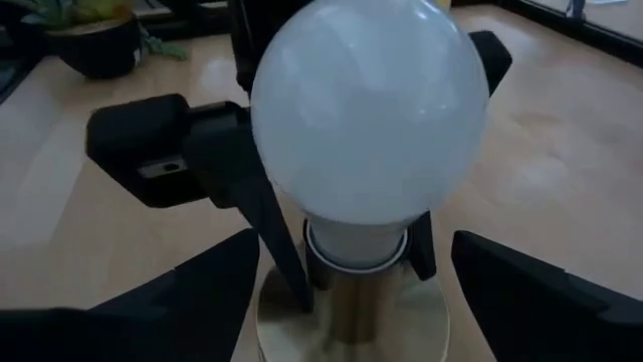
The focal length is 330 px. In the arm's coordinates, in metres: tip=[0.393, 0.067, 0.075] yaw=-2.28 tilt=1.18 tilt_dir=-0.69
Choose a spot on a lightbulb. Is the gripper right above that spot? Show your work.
Lightbulb: pixel (362, 131)
Spot straight below the gripper: (355, 238)
Gap right in the image: about 0.000 m
Gap up in the image: about -0.011 m (as if seen from straight overhead; perspective puts the point's pixel above the landing spot)
Image right, in the arm's axes = (cos(yaw), sin(yaw)) = (cos(-2.28), sin(-2.28)) = (-0.651, -0.759)
Image up, in the arm's axes = (-sin(yaw), cos(yaw)) = (0.759, -0.651)
Move = gap right * image right + gap up * image up = 0.000 * (-0.651, -0.759) + (-0.011) * (0.759, -0.651) = (-0.008, 0.007) m
New position = tip + move = (0.393, 0.067) + (-0.008, 0.007) = (0.385, 0.074) m
Distance to move = sqrt((-0.008)^2 + 0.007^2) = 0.011 m
Lined up (within 0.02 m)? 0.011 < 0.02, so yes
